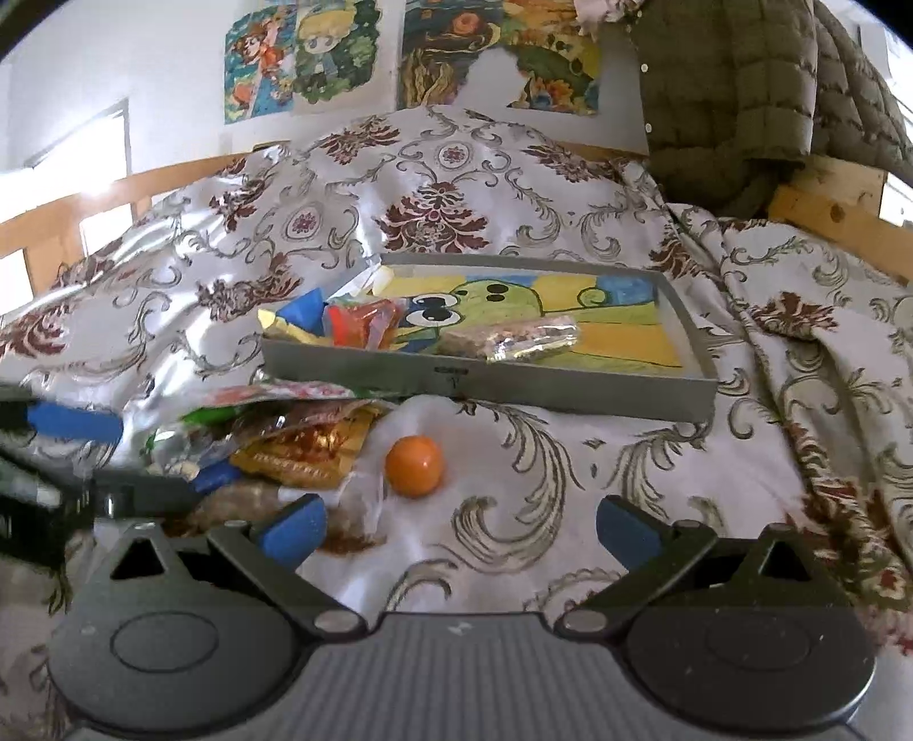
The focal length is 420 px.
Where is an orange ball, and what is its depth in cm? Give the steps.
Position in the image: (413, 467)
Edge pixels: (414, 436), (414, 497)
Apparent span = 497 - 436 = 61 px
True span ≈ 3.4 cm
Distance = focal length * true span / apparent span = 420 * 3.4 / 61 = 23.4 cm
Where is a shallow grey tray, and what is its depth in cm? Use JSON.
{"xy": [683, 397], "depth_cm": 25.0}
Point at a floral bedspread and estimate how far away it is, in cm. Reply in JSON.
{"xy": [806, 333], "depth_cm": 26.2}
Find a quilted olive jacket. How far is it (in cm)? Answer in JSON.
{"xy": [746, 86], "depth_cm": 41.4}
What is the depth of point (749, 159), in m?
0.476
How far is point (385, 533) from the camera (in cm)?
20.2
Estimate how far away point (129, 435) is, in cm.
20.9
